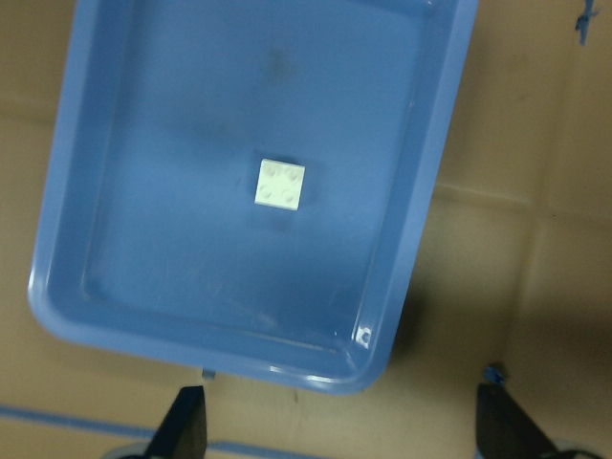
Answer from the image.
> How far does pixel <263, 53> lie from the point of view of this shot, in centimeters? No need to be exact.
around 34 cm
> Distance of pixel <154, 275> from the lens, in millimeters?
around 355 mm
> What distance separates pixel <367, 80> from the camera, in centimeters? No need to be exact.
around 35 cm
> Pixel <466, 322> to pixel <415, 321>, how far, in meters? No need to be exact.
around 0.04 m
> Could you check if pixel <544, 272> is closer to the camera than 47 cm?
yes
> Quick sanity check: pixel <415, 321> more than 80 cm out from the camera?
no
